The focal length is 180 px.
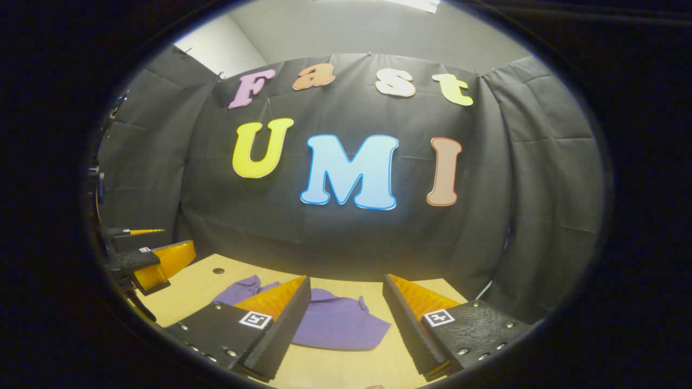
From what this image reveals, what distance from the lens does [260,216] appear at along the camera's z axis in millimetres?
647

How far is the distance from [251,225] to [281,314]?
681 mm

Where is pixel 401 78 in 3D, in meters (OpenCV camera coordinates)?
(0.267, -0.666, 0.618)

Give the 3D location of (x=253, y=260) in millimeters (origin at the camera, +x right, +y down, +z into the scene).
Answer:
(-415, 311, 647)

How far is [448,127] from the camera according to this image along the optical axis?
597 mm

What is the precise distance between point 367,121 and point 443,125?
33.4 cm

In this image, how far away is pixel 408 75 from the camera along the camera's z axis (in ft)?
2.008

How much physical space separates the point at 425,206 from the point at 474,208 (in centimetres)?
24.8

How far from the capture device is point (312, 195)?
632 millimetres

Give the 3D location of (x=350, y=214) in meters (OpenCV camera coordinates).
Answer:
(0.013, 0.062, 0.622)

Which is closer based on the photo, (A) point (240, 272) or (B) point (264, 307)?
(B) point (264, 307)

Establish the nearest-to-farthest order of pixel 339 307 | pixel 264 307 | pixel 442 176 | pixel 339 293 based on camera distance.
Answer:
1. pixel 264 307
2. pixel 339 307
3. pixel 339 293
4. pixel 442 176

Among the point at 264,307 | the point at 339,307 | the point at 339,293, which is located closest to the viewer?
the point at 264,307

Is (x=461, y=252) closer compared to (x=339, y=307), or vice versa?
(x=339, y=307)

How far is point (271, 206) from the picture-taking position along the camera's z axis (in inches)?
25.45

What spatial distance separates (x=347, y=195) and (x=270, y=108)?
0.604m

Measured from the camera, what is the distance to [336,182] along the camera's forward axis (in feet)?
2.036

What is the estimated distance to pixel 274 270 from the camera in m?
0.645

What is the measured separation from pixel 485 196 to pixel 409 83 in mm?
685

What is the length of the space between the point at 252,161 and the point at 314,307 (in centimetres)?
68.5

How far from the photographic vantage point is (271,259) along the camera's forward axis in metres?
0.645

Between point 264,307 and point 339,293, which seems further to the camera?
point 339,293

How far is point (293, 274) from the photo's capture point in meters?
0.645
